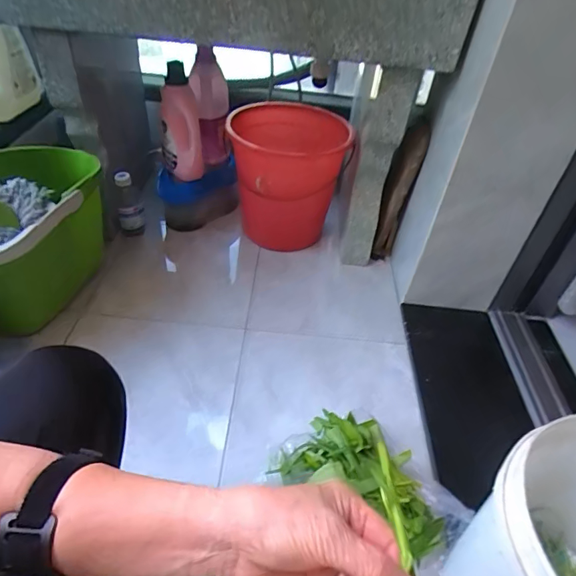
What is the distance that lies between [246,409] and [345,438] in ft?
0.852

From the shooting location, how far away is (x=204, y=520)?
0.267 meters

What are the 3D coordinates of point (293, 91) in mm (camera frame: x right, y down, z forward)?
(17, -674, 1518)

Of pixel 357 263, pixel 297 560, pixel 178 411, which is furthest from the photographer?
pixel 357 263

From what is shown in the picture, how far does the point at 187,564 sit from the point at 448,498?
64.6 cm

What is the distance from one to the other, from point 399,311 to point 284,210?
1.403ft

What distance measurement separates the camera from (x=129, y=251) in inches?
53.54

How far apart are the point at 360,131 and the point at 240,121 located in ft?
1.216

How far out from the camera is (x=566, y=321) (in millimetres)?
1165

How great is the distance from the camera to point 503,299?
1147 millimetres

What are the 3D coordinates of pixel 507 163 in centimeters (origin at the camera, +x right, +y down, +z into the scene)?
(45.7, -25.9, 91.9)

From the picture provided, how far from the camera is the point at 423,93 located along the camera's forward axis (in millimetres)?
1400

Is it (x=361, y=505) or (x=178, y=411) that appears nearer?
(x=361, y=505)

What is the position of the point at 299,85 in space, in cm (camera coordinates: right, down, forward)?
(3.7, -67.9, 148.4)

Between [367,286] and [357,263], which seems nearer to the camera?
[367,286]

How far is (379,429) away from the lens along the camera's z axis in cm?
81.4

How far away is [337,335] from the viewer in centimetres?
106.6

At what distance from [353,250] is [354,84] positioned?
66.0 centimetres

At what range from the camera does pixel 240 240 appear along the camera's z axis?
1.439 m

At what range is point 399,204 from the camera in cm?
121.4

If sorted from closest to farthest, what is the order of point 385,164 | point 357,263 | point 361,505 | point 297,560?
point 297,560
point 361,505
point 385,164
point 357,263

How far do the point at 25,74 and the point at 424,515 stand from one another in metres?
1.406

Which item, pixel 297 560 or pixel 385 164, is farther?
pixel 385 164
